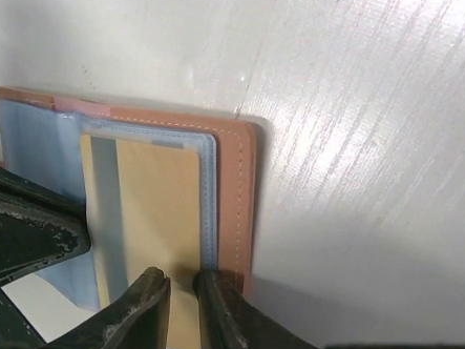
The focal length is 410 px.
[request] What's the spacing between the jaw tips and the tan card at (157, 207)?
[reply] 0.027 m.
